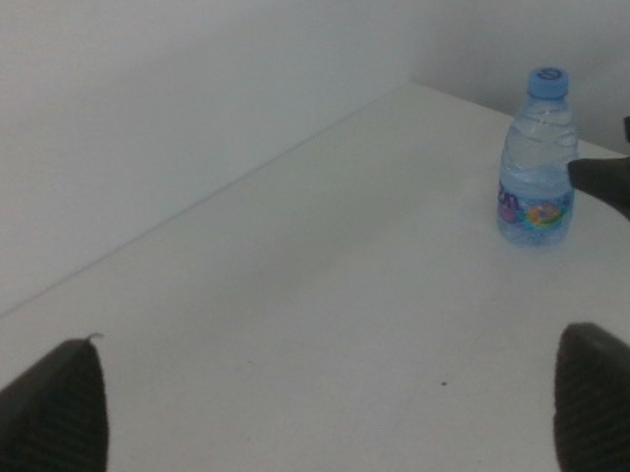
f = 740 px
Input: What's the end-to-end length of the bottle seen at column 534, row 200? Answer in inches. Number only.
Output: 6.3
